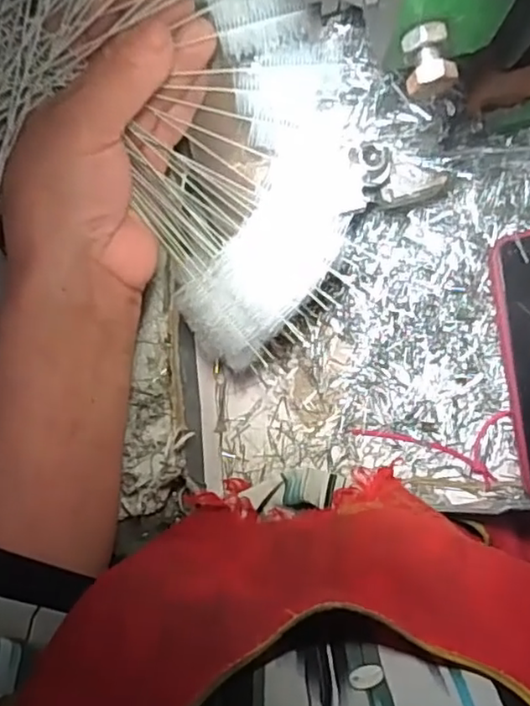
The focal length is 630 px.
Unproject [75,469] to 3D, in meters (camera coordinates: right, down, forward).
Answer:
(-0.084, 0.054, 0.282)

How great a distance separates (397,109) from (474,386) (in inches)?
6.46

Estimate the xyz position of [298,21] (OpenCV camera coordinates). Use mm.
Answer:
(16, -140, 309)

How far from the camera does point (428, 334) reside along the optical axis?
39.0cm

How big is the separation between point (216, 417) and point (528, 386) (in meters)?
0.193

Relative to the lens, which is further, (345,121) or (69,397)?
(345,121)

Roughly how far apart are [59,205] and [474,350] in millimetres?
251

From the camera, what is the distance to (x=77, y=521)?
0.279 m

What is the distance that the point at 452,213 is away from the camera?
0.379 metres

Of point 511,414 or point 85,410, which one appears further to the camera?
point 511,414

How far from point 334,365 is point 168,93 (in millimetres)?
169

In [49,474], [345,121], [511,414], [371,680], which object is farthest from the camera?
[511,414]

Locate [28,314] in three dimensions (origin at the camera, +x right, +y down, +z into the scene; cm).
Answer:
(-9.4, -1.3, 26.8)

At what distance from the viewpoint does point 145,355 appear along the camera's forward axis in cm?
40.6

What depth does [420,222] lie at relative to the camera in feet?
1.249

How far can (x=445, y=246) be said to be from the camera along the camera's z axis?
38.1 centimetres

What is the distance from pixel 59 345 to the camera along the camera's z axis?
275mm

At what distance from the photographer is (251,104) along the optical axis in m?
0.312

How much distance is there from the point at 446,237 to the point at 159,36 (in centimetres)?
18.5

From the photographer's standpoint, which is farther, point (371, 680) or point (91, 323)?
point (91, 323)

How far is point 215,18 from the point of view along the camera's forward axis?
0.303 meters

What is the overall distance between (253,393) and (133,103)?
17.4 centimetres

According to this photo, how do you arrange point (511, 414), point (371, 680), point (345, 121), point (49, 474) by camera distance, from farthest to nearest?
point (511, 414) → point (345, 121) → point (49, 474) → point (371, 680)
